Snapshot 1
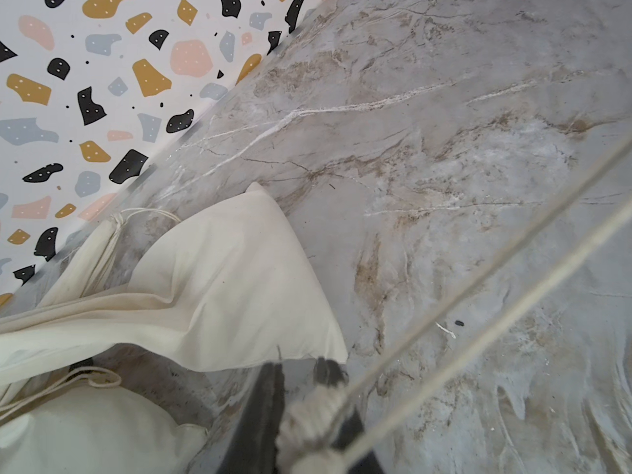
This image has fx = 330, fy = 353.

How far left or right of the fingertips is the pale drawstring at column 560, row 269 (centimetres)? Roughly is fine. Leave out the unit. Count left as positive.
-20
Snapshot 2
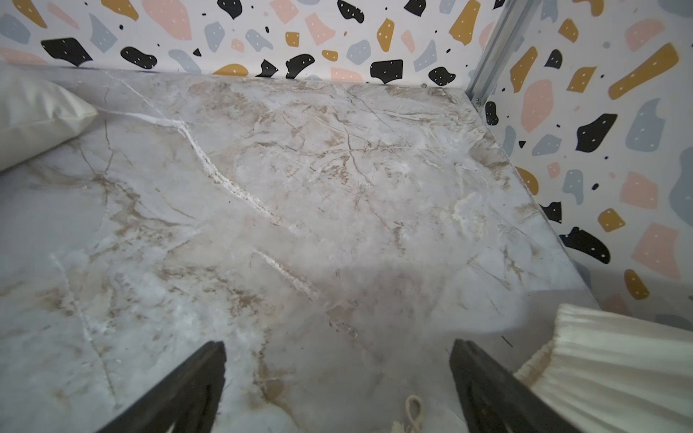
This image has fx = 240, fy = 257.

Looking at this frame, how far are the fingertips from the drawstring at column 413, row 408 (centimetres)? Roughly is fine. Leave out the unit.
10
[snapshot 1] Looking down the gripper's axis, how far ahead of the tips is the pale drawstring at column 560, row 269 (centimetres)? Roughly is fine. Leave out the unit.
14
